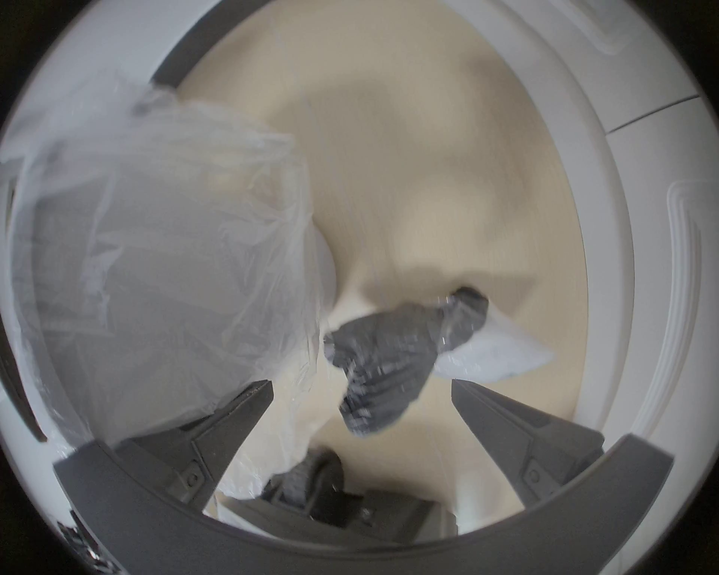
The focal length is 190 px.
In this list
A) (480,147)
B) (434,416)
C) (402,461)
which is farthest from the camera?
(402,461)

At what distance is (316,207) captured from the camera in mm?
223

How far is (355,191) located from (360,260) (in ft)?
0.26

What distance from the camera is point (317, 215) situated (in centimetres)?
22.6

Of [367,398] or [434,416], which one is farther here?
[434,416]

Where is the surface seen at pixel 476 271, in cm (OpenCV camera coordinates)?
(12.5, -1.7, 19.1)

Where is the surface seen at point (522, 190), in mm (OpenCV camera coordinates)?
(174, -104, 157)

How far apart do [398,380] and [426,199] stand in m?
0.18

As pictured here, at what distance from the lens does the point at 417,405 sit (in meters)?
0.25

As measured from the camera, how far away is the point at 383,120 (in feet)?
0.58

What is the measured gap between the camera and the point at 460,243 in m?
0.19

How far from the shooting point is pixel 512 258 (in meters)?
0.18

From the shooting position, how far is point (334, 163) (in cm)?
20.4

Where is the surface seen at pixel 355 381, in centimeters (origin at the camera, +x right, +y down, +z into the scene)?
(-0.4, 7.7, 15.1)

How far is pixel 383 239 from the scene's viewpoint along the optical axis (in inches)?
8.38

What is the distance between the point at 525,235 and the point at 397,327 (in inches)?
6.85

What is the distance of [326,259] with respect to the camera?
9.04 inches

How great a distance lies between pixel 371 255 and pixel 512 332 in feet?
0.53

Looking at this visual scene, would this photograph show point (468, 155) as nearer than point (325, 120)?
Yes

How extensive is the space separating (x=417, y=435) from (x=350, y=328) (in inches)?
9.76

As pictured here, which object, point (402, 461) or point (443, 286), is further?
point (402, 461)

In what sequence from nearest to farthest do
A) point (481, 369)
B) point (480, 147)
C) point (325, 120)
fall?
point (481, 369) → point (480, 147) → point (325, 120)
